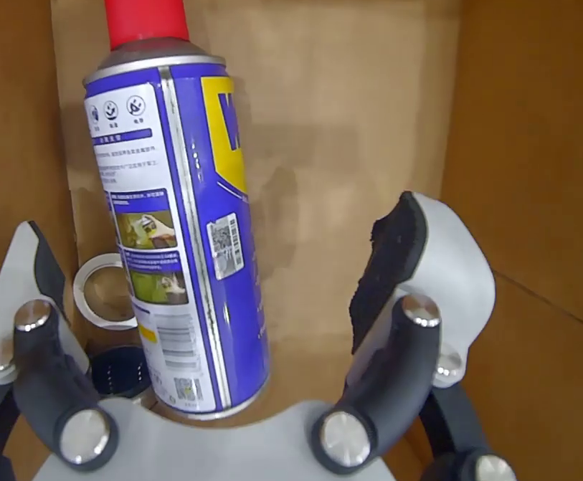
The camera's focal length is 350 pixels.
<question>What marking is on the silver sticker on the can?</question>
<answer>The silver sticker has a square, QR-like code printed on it.</answer>
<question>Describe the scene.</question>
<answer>A gripper with grey and black fingers reaches into a brown cardboard box. Inside, a blue spray can with a red cap leans towards the left side. A white ring and a dark round object are partly hidden behind the can.</answer>
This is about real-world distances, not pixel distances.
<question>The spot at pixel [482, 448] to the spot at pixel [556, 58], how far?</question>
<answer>Somewhere around 142 millimetres.</answer>
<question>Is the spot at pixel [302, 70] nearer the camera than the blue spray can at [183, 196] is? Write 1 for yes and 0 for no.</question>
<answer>0</answer>
